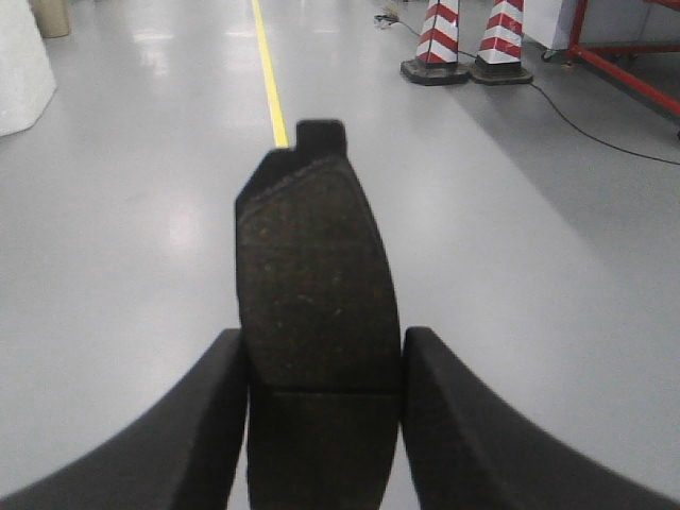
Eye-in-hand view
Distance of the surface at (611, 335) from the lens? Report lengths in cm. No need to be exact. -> 148 cm
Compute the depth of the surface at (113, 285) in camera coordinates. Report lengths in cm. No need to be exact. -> 164 cm
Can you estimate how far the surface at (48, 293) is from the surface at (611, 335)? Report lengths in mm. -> 1649 mm
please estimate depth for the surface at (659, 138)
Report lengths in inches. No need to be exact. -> 99 in
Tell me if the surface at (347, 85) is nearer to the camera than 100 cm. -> no
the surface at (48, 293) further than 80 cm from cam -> yes
